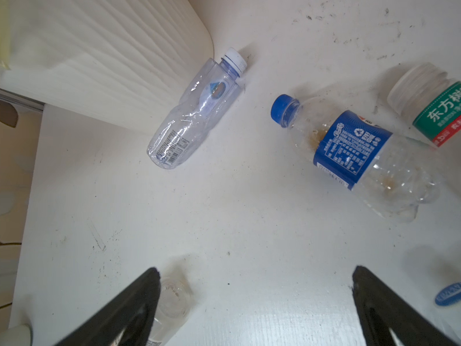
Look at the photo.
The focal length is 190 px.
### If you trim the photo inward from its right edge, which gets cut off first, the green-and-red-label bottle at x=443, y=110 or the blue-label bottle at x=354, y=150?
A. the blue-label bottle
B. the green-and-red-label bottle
B

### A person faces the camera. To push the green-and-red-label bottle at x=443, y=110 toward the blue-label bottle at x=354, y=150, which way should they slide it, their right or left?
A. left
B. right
B

